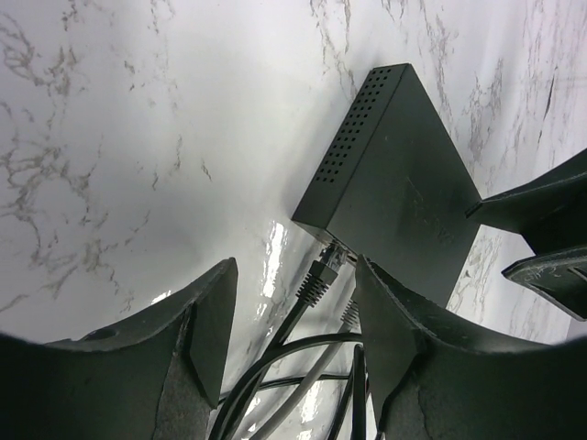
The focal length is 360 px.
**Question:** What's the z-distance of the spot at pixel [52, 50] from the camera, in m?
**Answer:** 0.108 meters

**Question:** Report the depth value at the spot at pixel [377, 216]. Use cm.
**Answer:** 19.0 centimeters

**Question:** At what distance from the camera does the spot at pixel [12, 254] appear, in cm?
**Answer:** 11.0 centimeters

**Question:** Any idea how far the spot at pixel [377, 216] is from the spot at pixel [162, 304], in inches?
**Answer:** 4.9 inches

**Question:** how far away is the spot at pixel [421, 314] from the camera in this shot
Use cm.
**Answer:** 8.9 centimeters

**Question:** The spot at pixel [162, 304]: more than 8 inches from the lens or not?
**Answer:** no

